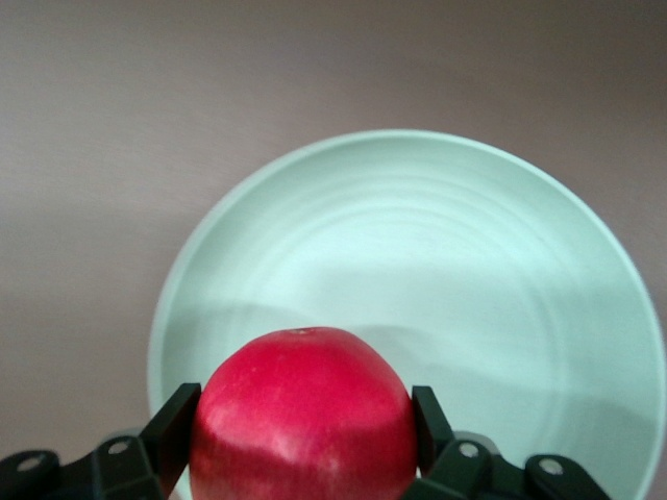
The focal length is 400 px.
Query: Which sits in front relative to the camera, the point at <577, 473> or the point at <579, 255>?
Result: The point at <577, 473>.
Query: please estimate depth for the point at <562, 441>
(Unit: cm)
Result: About 19.0cm.
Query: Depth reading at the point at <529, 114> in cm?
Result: About 19.8cm.
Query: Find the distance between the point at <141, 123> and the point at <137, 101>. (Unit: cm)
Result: About 1.2cm.
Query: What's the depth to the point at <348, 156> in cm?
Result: About 19.0cm.
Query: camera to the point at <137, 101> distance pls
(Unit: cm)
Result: About 21.7cm.
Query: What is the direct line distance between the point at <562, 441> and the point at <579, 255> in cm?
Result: About 8.9cm.
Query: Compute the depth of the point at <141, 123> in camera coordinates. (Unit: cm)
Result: About 21.7cm.
